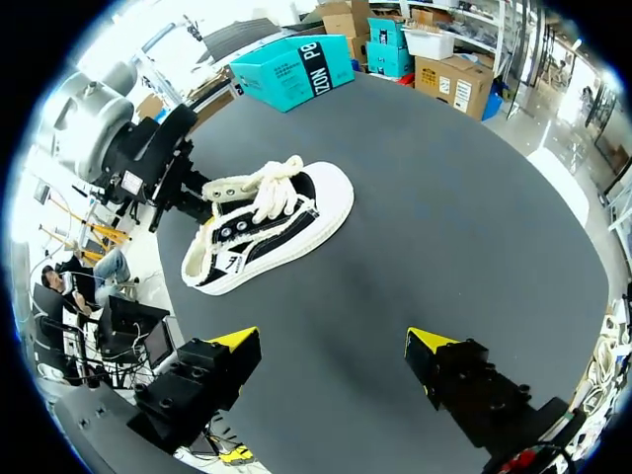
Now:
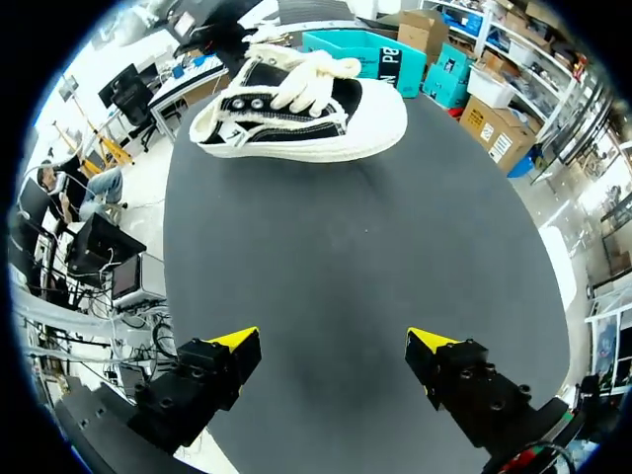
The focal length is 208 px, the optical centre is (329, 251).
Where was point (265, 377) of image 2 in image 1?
[285, 394]
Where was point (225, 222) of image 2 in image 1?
hidden
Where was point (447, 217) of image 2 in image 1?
[418, 178]
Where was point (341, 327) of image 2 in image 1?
[340, 325]
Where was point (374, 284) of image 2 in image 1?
[361, 272]
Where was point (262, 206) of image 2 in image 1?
hidden
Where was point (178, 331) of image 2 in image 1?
hidden
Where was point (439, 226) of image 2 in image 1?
[412, 190]
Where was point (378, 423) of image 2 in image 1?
[412, 411]
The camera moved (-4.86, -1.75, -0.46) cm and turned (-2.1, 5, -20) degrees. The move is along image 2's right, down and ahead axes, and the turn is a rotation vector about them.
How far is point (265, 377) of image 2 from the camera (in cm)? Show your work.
Same point in image 1: (285, 394)
Lens distortion: too large to triangulate
Depth: about 20.8 cm
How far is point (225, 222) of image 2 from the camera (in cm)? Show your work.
Same point in image 1: hidden, so can't triangulate
Depth: about 28.1 cm
